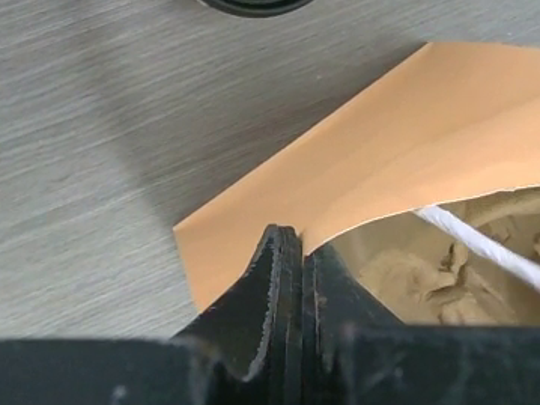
What is the depth value of pixel column 167, row 158?
a: 26.5 in
b: 14.3 in
Answer: b
Depth of pixel column 44, row 88 from the viewer?
a: 13.3 in
b: 8.0 in
Answer: a
How much farther from the viewer is pixel column 155, row 137 than pixel column 306, row 331?
a: 5.6 in
b: 2.9 in
c: 1.5 in
d: 10.8 in
Answer: d
Please tell me the depth of pixel column 66, row 39 as seen from the camera.
a: 13.2 in
b: 27.5 in
c: 57.2 in
Answer: a
Pixel column 155, row 130: less than 21 in from camera?
a: No
b: Yes
Answer: b
How far does pixel column 36, row 26 lie from the point of view of this shot?
a: 7.5 in
b: 13.0 in
c: 22.6 in
d: 39.1 in
Answer: b
